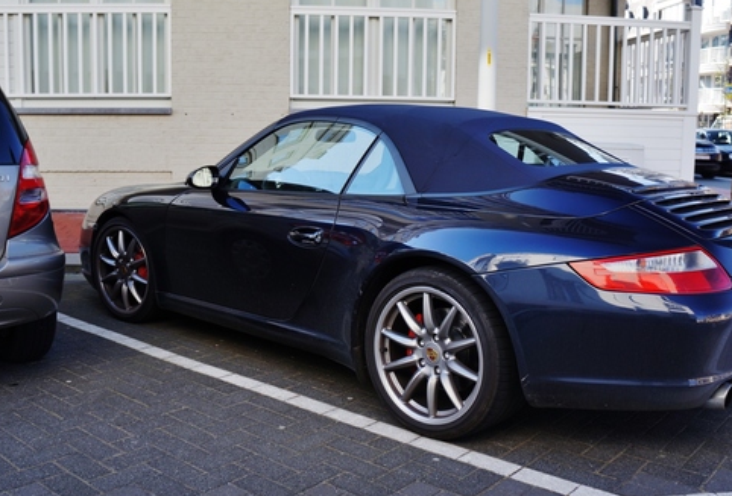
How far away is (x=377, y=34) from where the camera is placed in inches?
432

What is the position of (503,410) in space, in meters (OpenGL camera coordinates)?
(0.56, -0.67, -3.78)

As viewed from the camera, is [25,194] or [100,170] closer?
[25,194]

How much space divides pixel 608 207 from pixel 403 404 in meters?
1.24

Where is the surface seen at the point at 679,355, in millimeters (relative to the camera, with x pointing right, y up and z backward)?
(1177, -405, -3446)

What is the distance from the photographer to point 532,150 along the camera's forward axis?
176 inches

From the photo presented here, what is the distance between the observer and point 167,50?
431 inches

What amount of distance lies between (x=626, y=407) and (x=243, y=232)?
225 centimetres

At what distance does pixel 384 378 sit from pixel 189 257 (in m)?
1.71

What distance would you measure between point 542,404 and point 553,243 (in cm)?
65

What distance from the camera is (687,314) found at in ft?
11.2

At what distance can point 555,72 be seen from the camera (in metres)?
11.2

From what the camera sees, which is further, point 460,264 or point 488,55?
point 488,55

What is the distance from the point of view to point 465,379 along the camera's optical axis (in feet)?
12.9

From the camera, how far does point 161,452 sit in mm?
3791

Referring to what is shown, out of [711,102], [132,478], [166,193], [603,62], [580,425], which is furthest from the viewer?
[711,102]

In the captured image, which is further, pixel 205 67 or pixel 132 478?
pixel 205 67

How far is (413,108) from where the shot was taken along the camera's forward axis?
477 centimetres

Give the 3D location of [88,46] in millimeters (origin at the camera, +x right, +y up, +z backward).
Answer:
(-3305, 2409, -11000)

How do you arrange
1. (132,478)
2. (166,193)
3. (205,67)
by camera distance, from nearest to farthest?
(132,478)
(166,193)
(205,67)

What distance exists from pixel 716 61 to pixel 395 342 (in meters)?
79.7

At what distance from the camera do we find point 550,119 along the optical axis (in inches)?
435

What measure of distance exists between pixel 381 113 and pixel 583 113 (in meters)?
6.85
